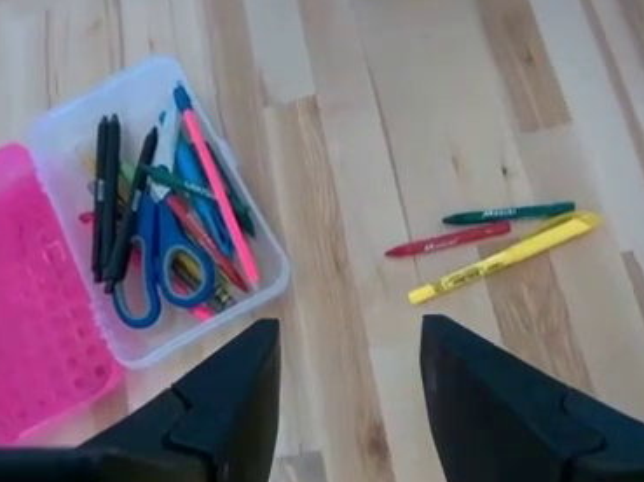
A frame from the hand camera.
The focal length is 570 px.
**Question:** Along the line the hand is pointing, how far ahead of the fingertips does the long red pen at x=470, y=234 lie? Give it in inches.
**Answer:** Approximately 10.9 in.

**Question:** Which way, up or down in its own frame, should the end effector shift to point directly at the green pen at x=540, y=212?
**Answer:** In the gripper frame, pointing straight at the green pen at x=540, y=212 requires the gripper to move down.

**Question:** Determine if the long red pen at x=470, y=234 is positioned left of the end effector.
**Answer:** No

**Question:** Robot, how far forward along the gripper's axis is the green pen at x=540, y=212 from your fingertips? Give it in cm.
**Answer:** Looks like 27.8 cm.

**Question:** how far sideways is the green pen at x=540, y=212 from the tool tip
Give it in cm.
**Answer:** Approximately 15.3 cm to the right.

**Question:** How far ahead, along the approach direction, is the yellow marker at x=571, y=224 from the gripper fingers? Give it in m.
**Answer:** Something like 0.267 m.

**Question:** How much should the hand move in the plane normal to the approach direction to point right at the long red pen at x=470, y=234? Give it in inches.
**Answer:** Aligning the claw with the long red pen at x=470, y=234 in gripper coordinates takes 4.2 in to the right and 2.8 in down.

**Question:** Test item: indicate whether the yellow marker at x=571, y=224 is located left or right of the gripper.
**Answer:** Right!

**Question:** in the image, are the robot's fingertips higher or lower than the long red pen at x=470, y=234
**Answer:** The robot's fingertips are lower in the image.

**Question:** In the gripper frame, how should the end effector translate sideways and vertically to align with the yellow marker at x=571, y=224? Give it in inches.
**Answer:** It's 6.7 in to the right and 2.4 in down in the gripper's frame.

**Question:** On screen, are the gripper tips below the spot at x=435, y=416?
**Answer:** No.

